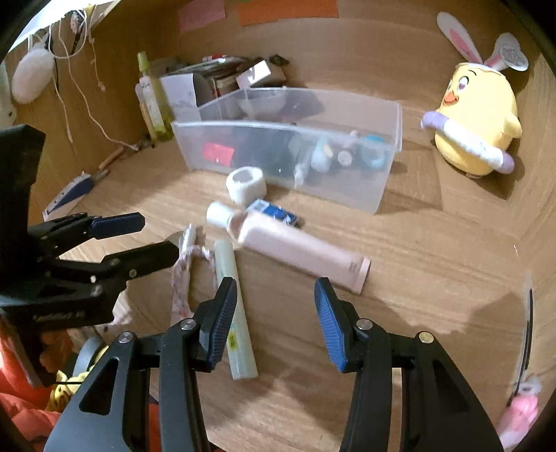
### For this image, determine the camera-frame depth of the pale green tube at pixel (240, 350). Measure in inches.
Roughly 4 inches.

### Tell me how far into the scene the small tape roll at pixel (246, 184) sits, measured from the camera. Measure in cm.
Roughly 20 centimeters.

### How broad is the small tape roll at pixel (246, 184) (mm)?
Roughly 37 millimeters.

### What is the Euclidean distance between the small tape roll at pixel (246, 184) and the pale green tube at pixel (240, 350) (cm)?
Roughly 14 centimeters.

